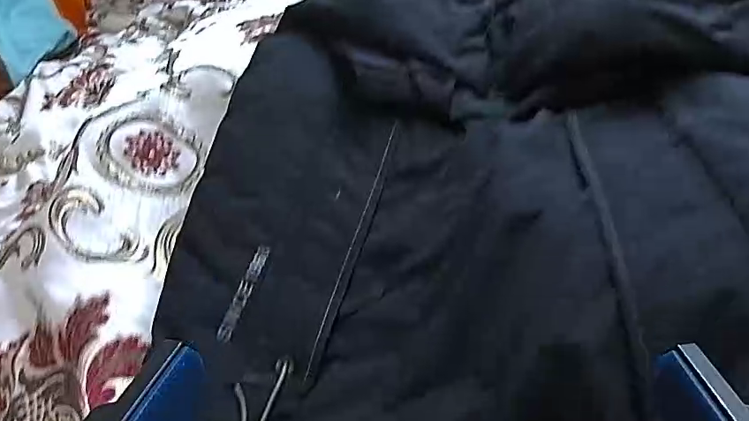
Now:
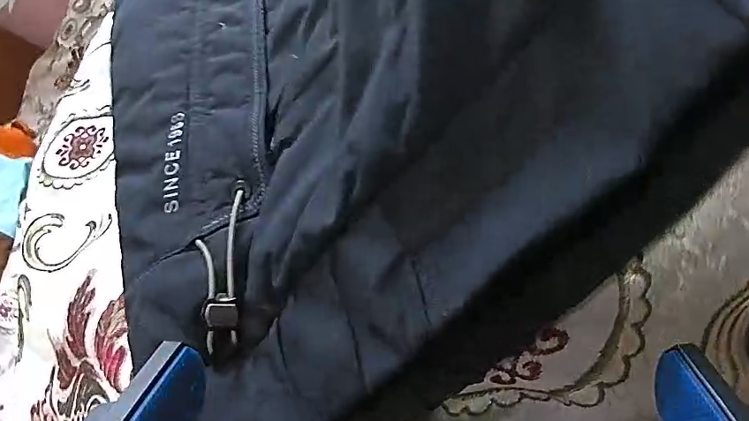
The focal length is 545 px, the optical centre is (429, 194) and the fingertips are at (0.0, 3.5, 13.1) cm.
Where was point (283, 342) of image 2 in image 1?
out of view
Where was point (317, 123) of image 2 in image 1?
[373, 370]
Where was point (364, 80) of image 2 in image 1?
[429, 386]
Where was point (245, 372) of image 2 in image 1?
out of view
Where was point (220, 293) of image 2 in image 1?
out of view
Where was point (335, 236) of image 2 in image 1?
out of view
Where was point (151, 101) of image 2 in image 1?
[249, 216]
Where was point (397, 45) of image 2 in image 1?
[476, 411]
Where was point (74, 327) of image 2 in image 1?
[74, 331]
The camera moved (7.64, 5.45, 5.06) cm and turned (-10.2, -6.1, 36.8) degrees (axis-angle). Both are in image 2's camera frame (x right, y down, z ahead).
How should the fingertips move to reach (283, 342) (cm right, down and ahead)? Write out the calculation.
Same point in image 1: out of view, so can't triangulate
Estimated depth ≈ 14.5 cm
Right of the camera ≈ -4.1 cm
Down from the camera ≈ 4.2 cm
From the fingertips = (right, down, depth) − fingertips = (-4.1, 4.2, 14.5) − (0.0, 3.5, 13.1) = (-4.1, 0.7, 1.4) cm
If I closed now, would that point be between the fingertips? maybe
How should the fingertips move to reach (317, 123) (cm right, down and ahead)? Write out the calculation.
Same point in image 1: (373, 370)
Lens distortion: small
With the camera's turn undone = (373, 370) rotated by (10.2, 6.1, -36.8) degrees = (511, 255)
Shift in x = 511 − 317 = 194 px
Pixels from centre = 511 − 429 = 82 px
Depth = (focal length × move right − pixels from centre × move ahead) / shift = (545 × 7.64 − 82 × 5.06) / 194 = (4163.8 − 414.92) / 194 = 3748.88 / 194 = 19.3 cm
Right of the camera ≈ -4.1 cm
Down from the camera ≈ -2.6 cm
From the fingertips = (right, down, depth) − fingertips = (-4.1, -2.6, 19.3) − (0.0, 3.5, 13.1) = (-4.1, -6.1, 6.2) cm
If I closed now, would that point be between the fingertips? no
